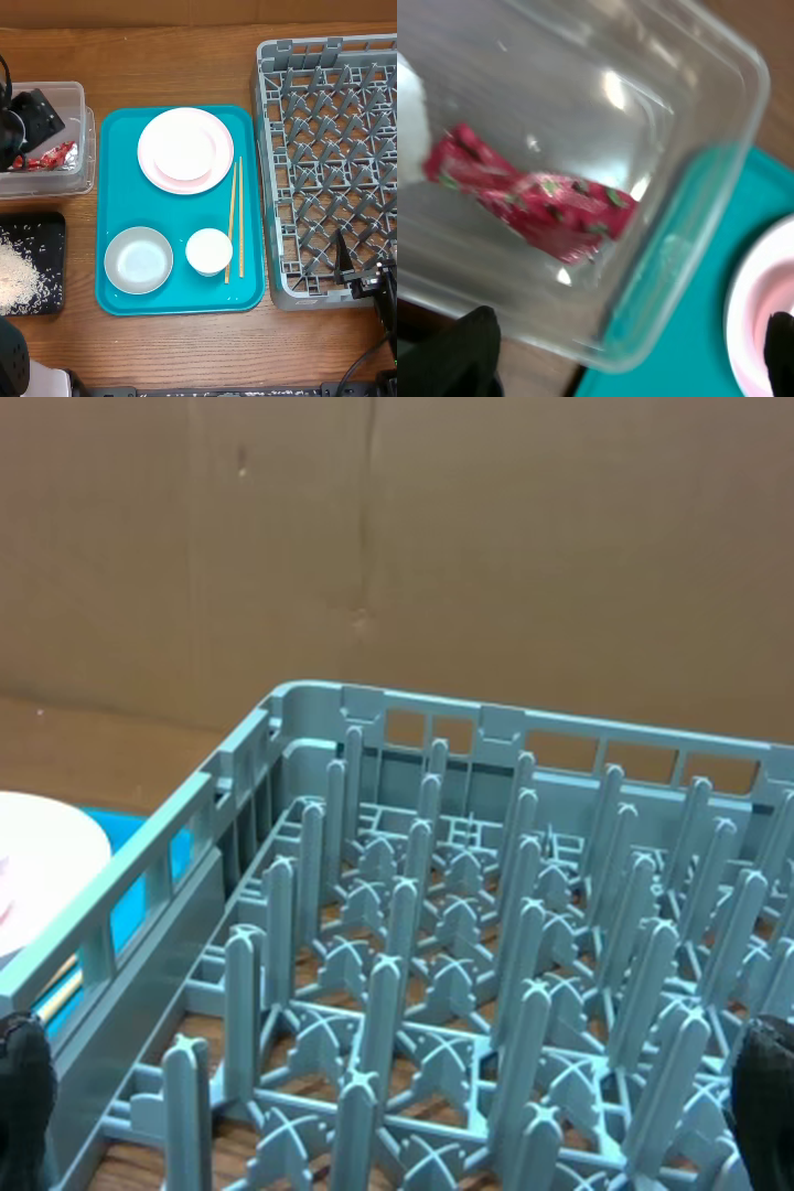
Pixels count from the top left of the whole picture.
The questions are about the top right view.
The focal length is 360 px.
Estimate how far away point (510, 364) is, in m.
0.261
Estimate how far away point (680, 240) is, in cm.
29.6
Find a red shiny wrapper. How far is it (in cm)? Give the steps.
Location: (533, 198)
Opposite edges: (429, 158), (618, 237)
Apparent size = √((618 - 429)² + (237 - 158)²) = 205 px
True size ≈ 12.7 cm
Depth = focal length × true size / apparent size = 360 × 12.7 / 205 = 22.3 cm
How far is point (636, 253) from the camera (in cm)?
28.5
